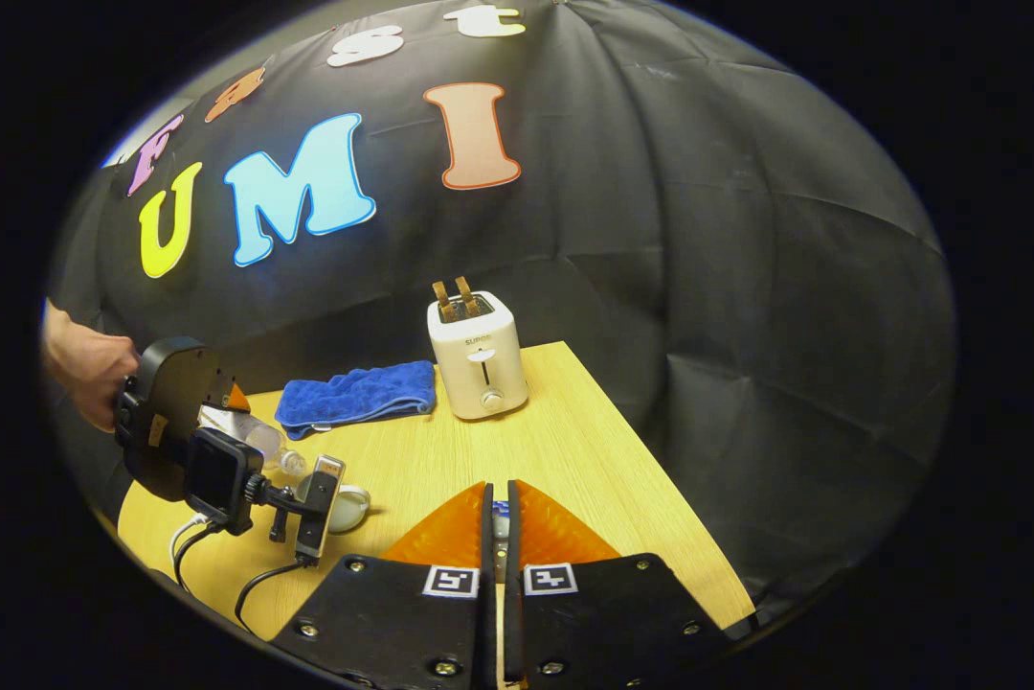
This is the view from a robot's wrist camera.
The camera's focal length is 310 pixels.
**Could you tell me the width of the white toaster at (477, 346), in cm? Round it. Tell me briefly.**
The white toaster at (477, 346) has a width of 11 centimetres.

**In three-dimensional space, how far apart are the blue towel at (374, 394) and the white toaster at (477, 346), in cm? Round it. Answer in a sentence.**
Taking depth into account, the blue towel at (374, 394) and the white toaster at (477, 346) are 24 centimetres apart.

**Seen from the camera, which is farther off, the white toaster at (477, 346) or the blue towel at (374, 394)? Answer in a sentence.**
For the white toaster at (477, 346) versus the blue towel at (374, 394), the deeper object is the blue towel.

